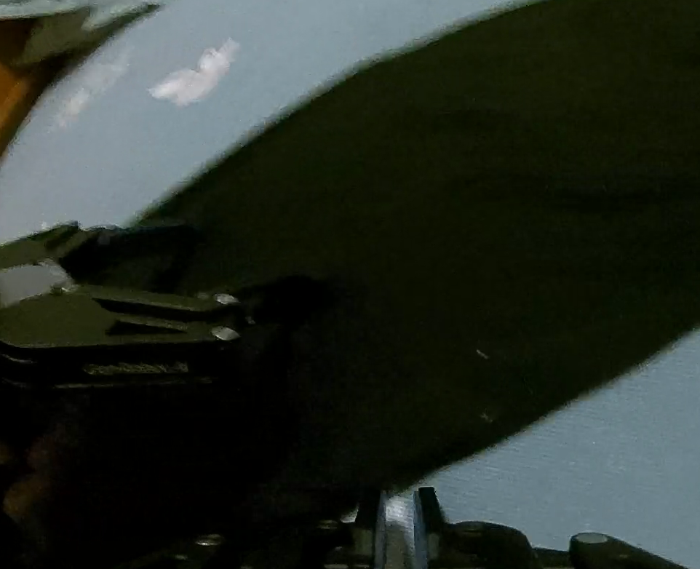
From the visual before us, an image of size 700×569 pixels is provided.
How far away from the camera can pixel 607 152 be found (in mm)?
182

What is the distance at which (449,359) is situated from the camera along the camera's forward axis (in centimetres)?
17.8

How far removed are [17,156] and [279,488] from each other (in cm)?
88.1

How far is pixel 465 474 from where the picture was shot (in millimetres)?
158

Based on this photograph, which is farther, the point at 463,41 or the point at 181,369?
the point at 463,41

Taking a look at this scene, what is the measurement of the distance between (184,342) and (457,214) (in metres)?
0.113

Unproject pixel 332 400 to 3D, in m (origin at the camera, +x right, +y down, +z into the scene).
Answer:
(-0.007, 0.042, 0.196)

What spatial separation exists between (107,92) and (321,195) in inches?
20.21

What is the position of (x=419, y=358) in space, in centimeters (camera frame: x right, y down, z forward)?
(2.4, 2.5, 18.4)

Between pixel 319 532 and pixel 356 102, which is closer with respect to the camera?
pixel 319 532

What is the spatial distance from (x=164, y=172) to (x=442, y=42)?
221 millimetres

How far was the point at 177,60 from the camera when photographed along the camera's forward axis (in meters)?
0.513

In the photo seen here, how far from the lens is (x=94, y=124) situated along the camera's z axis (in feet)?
1.894

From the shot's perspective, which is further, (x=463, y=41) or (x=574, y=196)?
(x=463, y=41)

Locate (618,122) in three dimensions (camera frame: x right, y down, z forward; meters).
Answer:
(0.101, -0.067, 0.186)

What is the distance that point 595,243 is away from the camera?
16.9 centimetres

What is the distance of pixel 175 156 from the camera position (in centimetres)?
38.6

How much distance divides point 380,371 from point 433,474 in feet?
0.140

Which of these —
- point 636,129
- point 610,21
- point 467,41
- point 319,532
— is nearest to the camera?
point 319,532

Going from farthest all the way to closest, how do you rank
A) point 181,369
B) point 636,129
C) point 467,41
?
point 467,41 > point 636,129 > point 181,369

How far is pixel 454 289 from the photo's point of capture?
0.624 ft

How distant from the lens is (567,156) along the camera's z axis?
190mm

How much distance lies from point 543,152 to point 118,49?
2.478 feet
